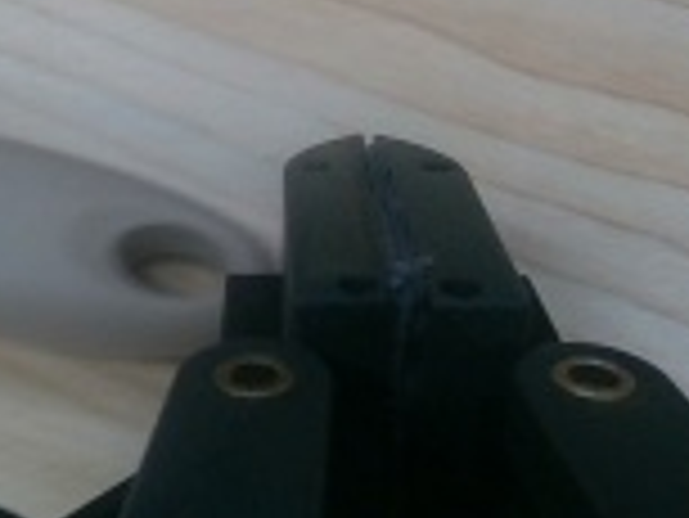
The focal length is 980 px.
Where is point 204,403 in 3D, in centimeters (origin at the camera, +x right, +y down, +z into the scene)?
(-1.0, 1.0, 7.0)

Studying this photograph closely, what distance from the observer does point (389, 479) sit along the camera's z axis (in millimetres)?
80

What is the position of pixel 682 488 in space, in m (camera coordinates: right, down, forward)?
(0.021, 0.014, 0.064)

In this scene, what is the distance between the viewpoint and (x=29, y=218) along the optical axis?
0.350ft

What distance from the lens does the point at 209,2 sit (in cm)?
14.2

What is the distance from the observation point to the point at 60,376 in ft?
0.386

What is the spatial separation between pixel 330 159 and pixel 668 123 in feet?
0.190

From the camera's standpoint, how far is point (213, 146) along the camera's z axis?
0.132m

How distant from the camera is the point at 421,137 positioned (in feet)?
0.439

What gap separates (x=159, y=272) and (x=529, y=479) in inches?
1.90

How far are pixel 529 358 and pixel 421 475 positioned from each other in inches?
0.51

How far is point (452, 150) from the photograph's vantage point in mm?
133

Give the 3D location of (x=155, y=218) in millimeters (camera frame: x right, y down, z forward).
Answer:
(-20, -4, 102)

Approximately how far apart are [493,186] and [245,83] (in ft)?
0.122

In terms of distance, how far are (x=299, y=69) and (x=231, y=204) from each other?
27 millimetres

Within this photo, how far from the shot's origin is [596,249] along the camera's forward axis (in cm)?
12.7

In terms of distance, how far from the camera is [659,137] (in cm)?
13.5
